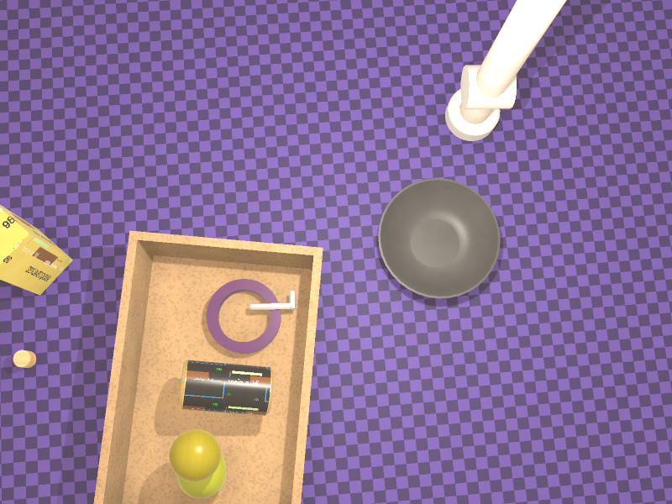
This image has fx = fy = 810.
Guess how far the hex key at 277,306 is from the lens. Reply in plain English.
Roughly 1158mm from the viewpoint.

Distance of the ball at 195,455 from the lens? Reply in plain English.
It's 1019mm away.

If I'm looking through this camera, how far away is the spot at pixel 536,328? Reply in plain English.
That's 1202mm.

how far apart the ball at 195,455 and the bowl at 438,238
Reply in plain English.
approx 476mm

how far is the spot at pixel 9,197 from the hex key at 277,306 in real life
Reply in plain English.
roughly 436mm

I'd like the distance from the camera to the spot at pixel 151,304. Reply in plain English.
Approximately 1183mm.

